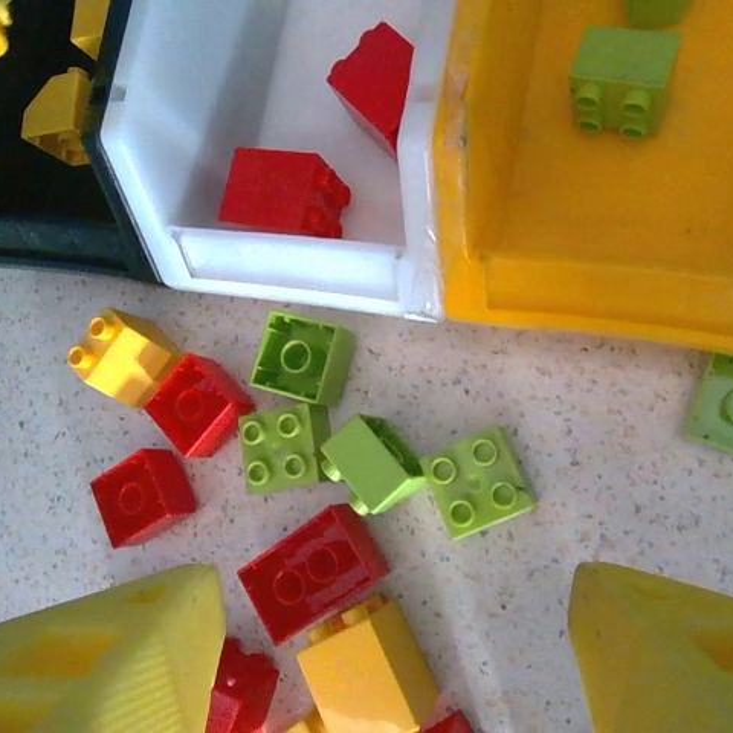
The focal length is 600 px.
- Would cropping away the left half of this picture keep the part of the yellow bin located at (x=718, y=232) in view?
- Yes
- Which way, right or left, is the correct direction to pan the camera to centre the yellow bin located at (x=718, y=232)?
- Right
